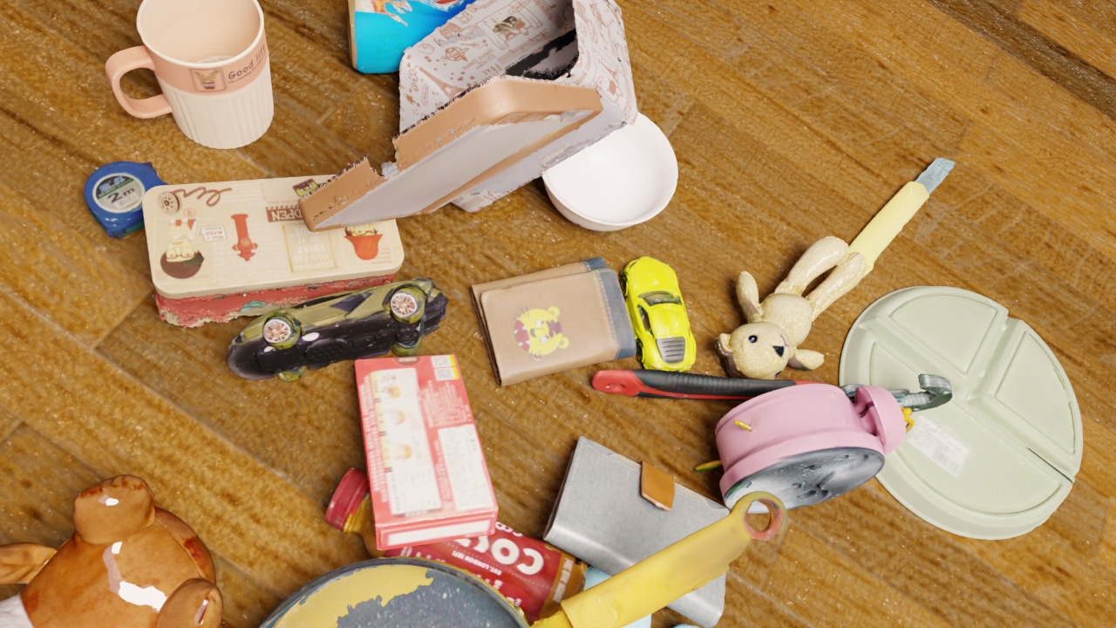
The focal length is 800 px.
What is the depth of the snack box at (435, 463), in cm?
54.0
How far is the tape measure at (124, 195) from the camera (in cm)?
60.0
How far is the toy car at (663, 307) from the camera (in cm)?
65.8
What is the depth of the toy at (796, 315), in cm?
66.6
